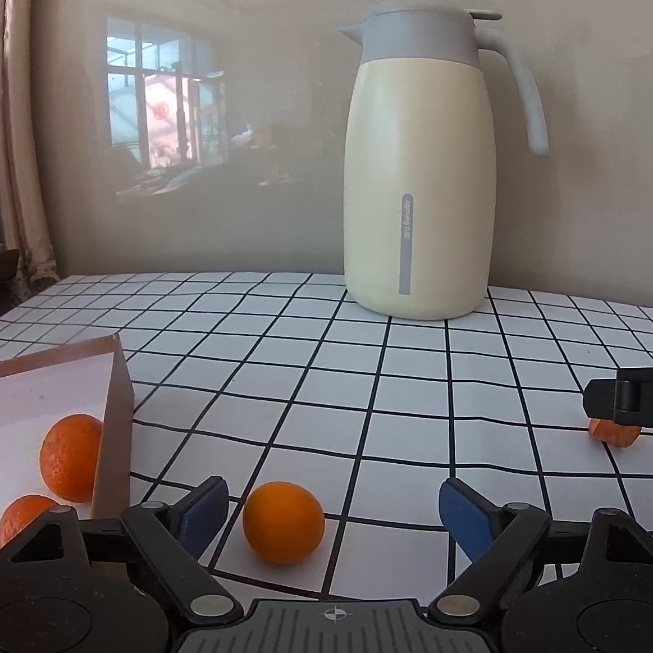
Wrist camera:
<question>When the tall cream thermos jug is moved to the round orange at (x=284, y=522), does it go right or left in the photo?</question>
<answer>left</answer>
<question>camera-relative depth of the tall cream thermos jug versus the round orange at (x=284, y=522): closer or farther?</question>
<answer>farther</answer>
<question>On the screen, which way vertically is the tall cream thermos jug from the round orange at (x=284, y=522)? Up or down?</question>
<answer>up</answer>
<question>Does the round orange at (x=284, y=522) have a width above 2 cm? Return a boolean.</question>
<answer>true</answer>
